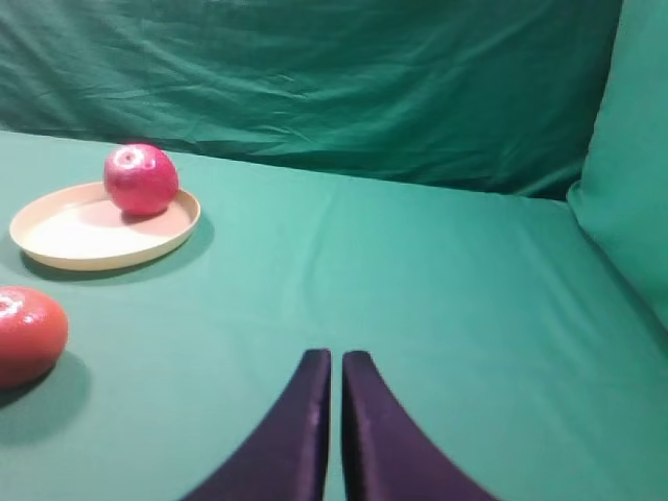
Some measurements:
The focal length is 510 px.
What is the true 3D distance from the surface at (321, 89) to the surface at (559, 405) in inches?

17.8

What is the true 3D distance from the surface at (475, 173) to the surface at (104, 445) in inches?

20.4

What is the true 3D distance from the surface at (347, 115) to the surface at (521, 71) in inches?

8.1

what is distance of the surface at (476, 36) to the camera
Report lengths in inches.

22.5

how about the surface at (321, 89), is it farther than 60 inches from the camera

no

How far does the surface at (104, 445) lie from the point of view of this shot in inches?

10.9

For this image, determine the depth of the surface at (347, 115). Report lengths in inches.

25.3

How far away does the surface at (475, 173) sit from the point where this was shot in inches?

25.6

